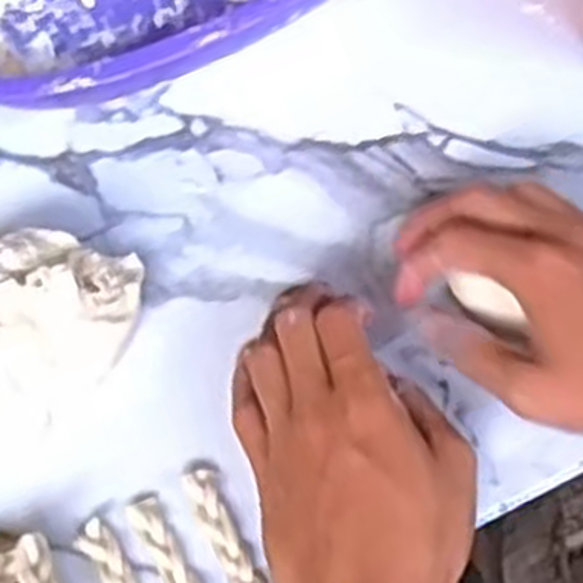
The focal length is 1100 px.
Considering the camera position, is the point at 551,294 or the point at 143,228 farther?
the point at 143,228

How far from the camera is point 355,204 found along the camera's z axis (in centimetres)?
52.1

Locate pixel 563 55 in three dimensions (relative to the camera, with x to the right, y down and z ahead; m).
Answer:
(0.139, -0.120, 0.552)

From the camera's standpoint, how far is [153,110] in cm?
57.4

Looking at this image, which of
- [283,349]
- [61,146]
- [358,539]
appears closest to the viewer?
[358,539]

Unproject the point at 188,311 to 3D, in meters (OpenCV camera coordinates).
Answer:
(-0.045, 0.009, 0.501)

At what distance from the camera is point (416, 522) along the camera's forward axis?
393mm

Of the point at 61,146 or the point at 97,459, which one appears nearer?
the point at 97,459

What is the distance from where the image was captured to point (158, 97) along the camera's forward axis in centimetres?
57.6

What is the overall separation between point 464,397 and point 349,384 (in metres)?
0.065

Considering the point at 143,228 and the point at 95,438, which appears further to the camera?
the point at 143,228

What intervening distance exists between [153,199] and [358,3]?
0.504 feet

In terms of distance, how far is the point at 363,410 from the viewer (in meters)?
0.409

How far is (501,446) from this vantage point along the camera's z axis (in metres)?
0.443

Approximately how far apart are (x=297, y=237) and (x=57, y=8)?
0.207 meters

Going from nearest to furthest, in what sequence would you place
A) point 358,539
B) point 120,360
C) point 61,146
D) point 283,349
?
point 358,539 → point 283,349 → point 120,360 → point 61,146

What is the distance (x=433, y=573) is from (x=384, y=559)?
0.019 metres

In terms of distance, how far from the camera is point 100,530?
0.447 meters

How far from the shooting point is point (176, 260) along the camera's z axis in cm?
51.6

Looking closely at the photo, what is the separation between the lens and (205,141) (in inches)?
21.94

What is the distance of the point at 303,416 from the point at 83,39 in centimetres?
28.0

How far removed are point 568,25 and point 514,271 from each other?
0.196m

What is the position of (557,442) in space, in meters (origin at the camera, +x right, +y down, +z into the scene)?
(0.107, 0.061, 0.438)
